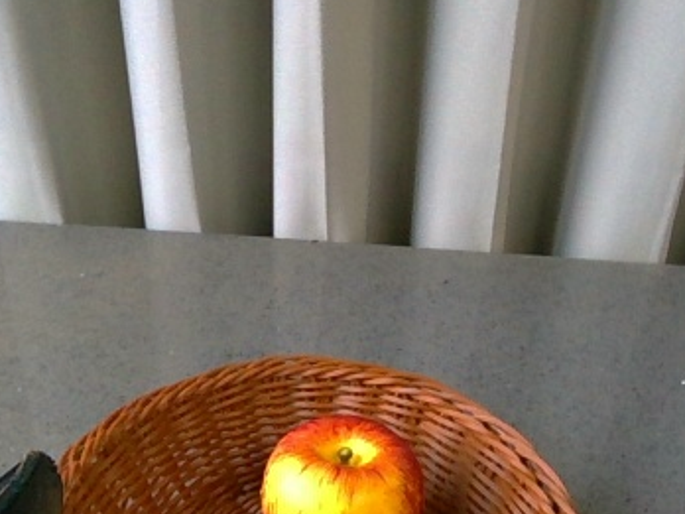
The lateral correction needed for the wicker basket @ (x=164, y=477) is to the left.
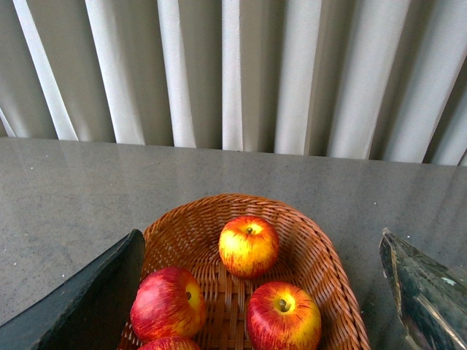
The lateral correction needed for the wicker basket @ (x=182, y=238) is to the left.
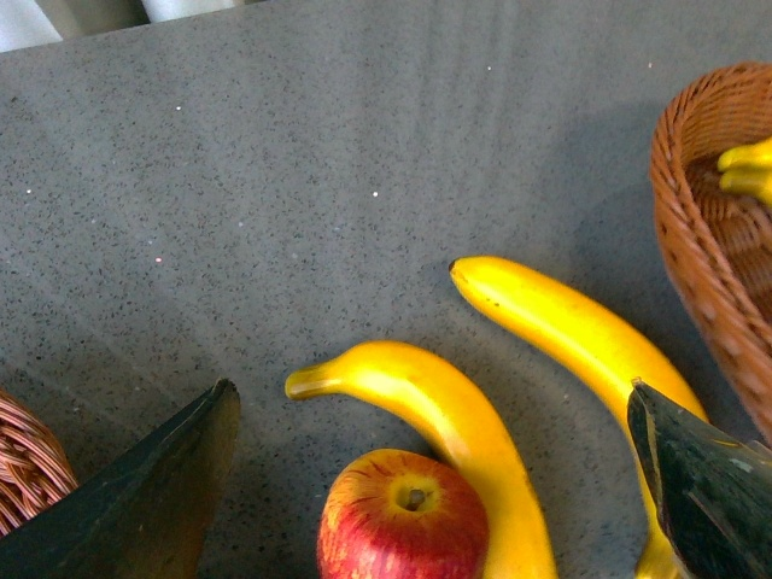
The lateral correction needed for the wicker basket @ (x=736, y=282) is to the right.
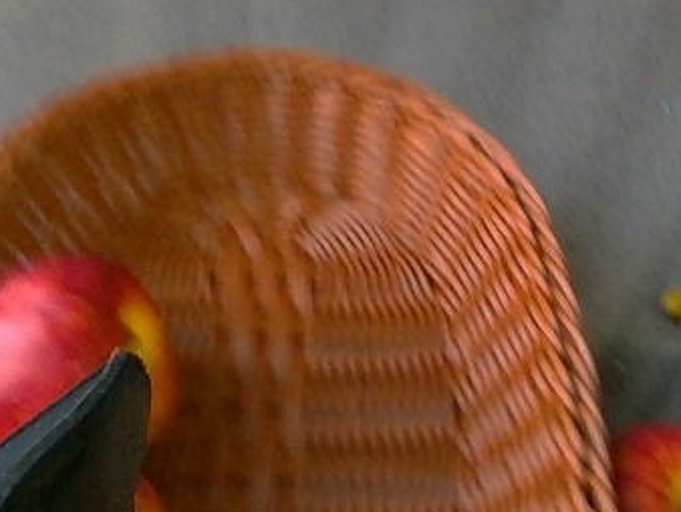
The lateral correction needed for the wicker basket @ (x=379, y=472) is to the left.
